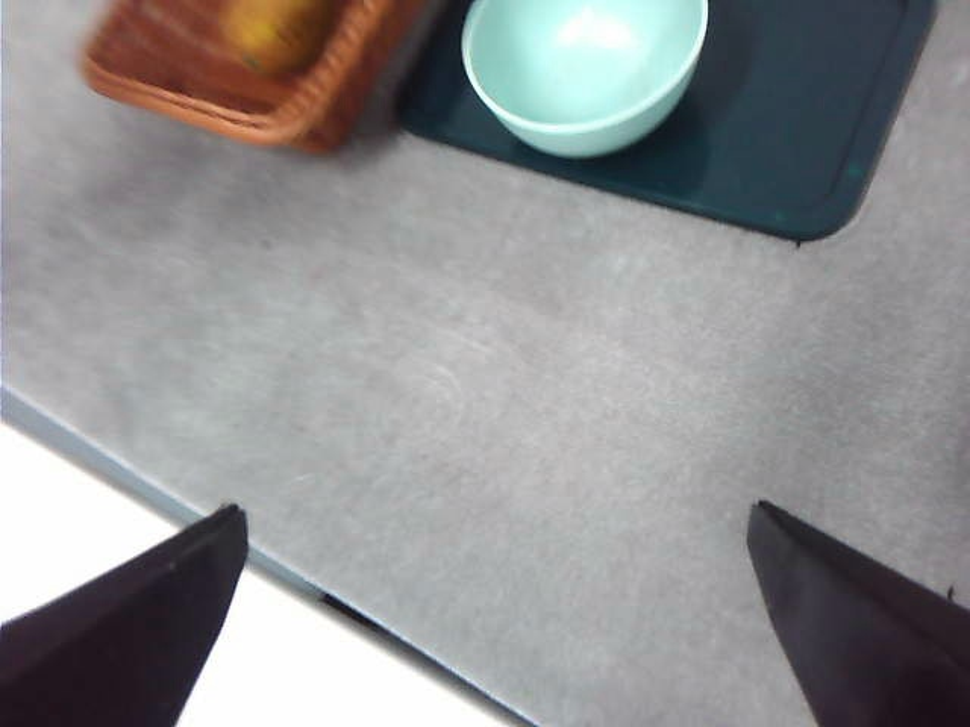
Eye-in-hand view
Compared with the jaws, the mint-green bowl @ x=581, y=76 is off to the right.
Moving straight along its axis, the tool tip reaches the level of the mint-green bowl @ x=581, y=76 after 31.6 centimetres.
